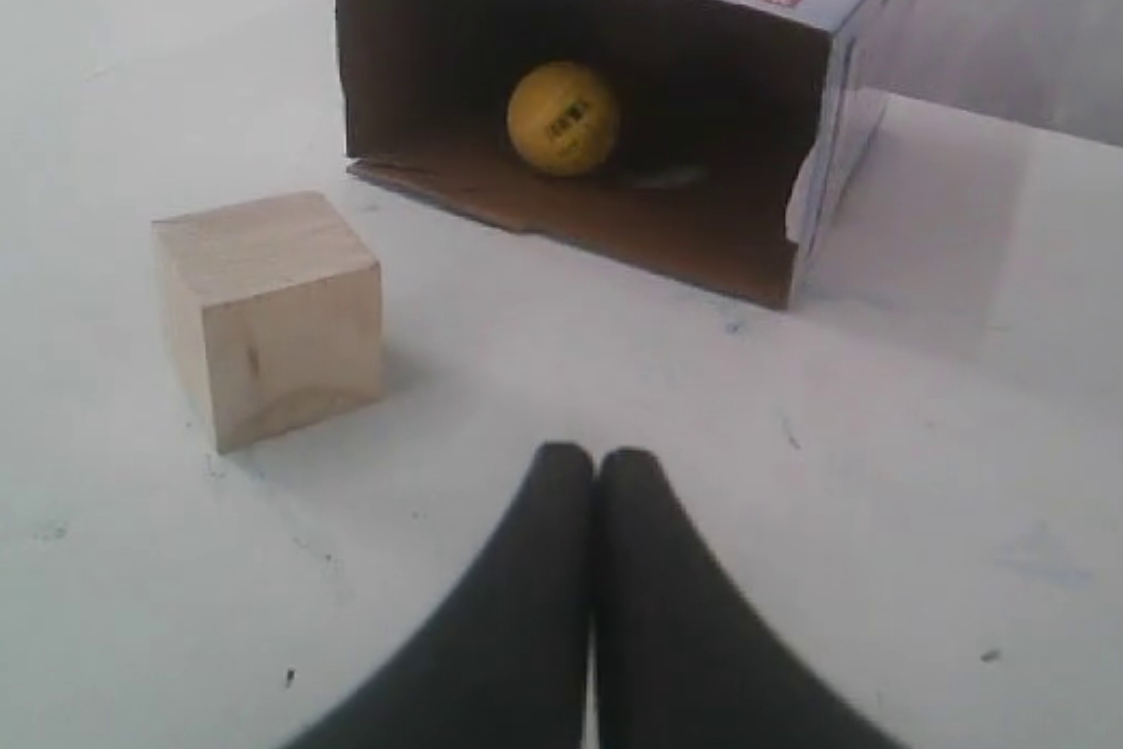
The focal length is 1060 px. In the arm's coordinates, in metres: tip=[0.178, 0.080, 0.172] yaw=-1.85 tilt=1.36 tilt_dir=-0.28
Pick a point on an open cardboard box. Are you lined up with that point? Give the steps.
Open cardboard box: pixel (840, 96)
Spot straight below the gripper: below the image
Offset right in the image: about 0.106 m
Offset up in the image: about 0.323 m
Image right, in the arm's axes = (cos(yaw), sin(yaw)) = (cos(-1.85), sin(-1.85)) = (-0.276, -0.961)
Image up, in the arm's axes = (-sin(yaw), cos(yaw)) = (0.961, -0.276)
Move = offset right * image right + offset up * image up = 0.106 * (-0.276, -0.961) + 0.323 * (0.961, -0.276) = (0.281, -0.191) m
Goal = tip + move = (0.178, 0.080) + (0.281, -0.191) = (0.459, -0.111) m
Distance to move = sqrt(0.281^2 + (-0.191)^2) = 0.340 m
Lined up (within 0.02 m)? 0.340 >= 0.02, so no
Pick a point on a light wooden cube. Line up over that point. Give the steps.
Light wooden cube: pixel (267, 319)
Spot straight below the gripper: below the image
Offset right in the image: about -0.104 m
Offset up in the image: about 0.200 m
Image right, in the arm's axes = (cos(yaw), sin(yaw)) = (cos(-1.85), sin(-1.85)) = (-0.276, -0.961)
Image up, in the arm's axes = (-sin(yaw), cos(yaw)) = (0.961, -0.276)
Move = offset right * image right + offset up * image up = -0.104 * (-0.276, -0.961) + 0.200 * (0.961, -0.276) = (0.221, 0.045) m
Goal = tip + move = (0.178, 0.080) + (0.221, 0.045) = (0.399, 0.125) m
Distance to move = sqrt(0.221^2 + 0.045^2) = 0.226 m
Already lined up (within 0.02 m)? 0.226 >= 0.02, so no
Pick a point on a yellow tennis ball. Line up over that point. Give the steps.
Yellow tennis ball: pixel (563, 122)
Spot straight below the gripper: below the image
Offset right in the image: about -0.010 m
Offset up in the image: about 0.387 m
Image right, in the arm's axes = (cos(yaw), sin(yaw)) = (cos(-1.85), sin(-1.85)) = (-0.276, -0.961)
Image up, in the arm's axes = (-sin(yaw), cos(yaw)) = (0.961, -0.276)
Move = offset right * image right + offset up * image up = -0.010 * (-0.276, -0.961) + 0.387 * (0.961, -0.276) = (0.375, -0.097) m
Goal = tip + move = (0.178, 0.080) + (0.375, -0.097) = (0.553, -0.017) m
Distance to move = sqrt(0.375^2 + (-0.097)^2) = 0.387 m
Already lined up (within 0.02 m)? 0.387 >= 0.02, so no
